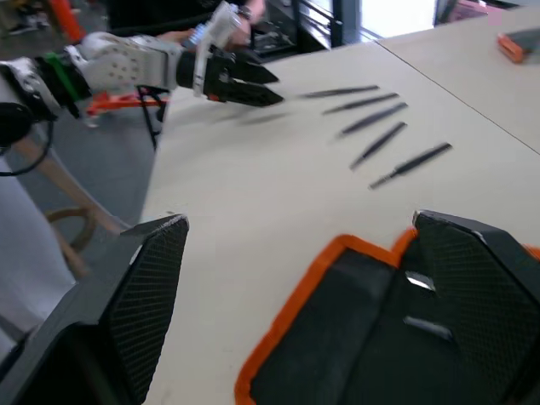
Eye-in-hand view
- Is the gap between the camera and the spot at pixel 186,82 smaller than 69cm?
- Yes.
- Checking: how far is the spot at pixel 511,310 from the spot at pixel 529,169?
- 321mm.
